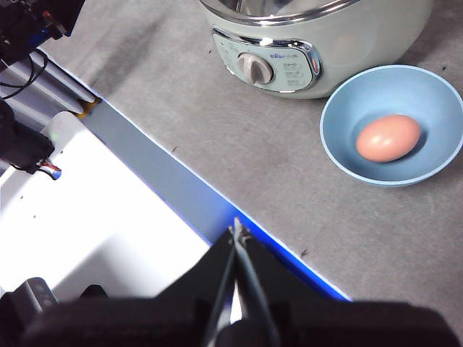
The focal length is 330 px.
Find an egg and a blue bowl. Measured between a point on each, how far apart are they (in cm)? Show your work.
Egg: at (389, 137), depth ≈ 30.5 cm
Blue bowl: at (414, 92), depth ≈ 32.2 cm
Gap in the image plane ≈ 5.6 cm
Depth gap = 32.2 − 30.5 = 1.7 cm
Total distance = √(gap in the image plane² + depth gap²) = √(5.6² + 1.7²) = 5.9 cm
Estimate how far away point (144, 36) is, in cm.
54.4
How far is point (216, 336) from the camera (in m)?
0.08
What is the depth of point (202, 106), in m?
0.45
